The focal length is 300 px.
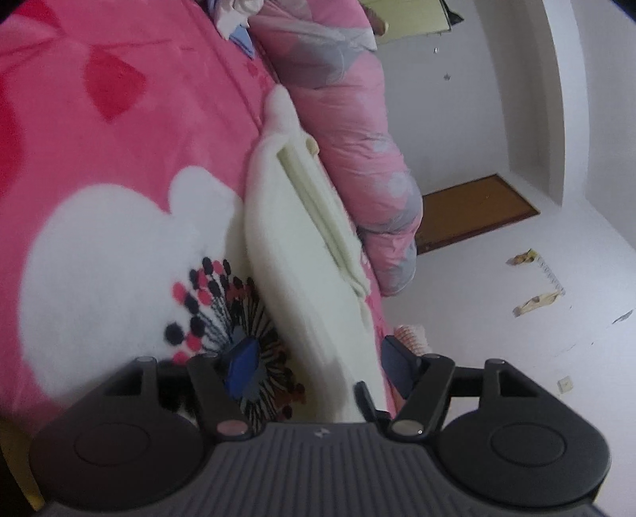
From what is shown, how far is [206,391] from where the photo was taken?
7.5 centimetres

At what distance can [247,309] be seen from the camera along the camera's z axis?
0.628ft

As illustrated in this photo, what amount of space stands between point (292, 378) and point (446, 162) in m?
3.012

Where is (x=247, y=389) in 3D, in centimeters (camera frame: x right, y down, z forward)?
(-4.2, 6.7, 15.8)

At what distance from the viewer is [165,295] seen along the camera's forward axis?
0.120 m

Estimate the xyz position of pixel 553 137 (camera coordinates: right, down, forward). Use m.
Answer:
(1.968, -1.135, 1.715)

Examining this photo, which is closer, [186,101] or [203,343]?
[203,343]

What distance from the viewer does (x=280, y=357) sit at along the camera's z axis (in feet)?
0.668

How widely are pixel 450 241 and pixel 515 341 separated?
1.057 meters

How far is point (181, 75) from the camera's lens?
17.2 cm

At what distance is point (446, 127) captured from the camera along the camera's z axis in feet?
7.906

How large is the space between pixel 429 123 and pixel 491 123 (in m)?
0.687

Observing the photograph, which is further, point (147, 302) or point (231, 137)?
point (231, 137)

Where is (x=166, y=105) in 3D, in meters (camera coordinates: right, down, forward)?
(-0.097, -0.106, 0.149)

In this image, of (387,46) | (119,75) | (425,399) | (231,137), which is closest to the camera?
(425,399)

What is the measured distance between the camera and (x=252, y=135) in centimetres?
30.7

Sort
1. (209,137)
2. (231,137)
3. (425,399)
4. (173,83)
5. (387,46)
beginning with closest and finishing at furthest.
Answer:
(425,399)
(173,83)
(209,137)
(231,137)
(387,46)

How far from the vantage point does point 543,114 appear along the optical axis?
1.916 m

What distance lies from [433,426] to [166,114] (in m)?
0.202

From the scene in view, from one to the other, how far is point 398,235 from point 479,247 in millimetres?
1420

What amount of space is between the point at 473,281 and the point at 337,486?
2206 mm

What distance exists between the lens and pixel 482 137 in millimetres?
2429

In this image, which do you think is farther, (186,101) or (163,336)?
(186,101)
